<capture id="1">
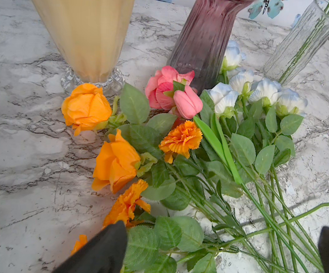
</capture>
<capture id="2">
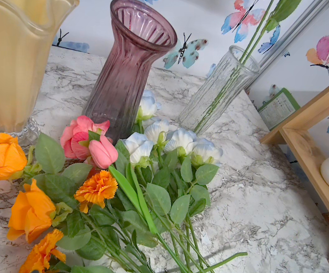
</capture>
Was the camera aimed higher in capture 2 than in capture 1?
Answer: yes
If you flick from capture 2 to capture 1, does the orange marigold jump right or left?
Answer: right
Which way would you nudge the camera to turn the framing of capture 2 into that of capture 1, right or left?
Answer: left
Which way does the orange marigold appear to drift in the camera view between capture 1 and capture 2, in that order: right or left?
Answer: left
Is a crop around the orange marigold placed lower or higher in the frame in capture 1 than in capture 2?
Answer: higher
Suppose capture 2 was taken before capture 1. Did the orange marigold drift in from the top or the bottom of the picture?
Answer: the bottom
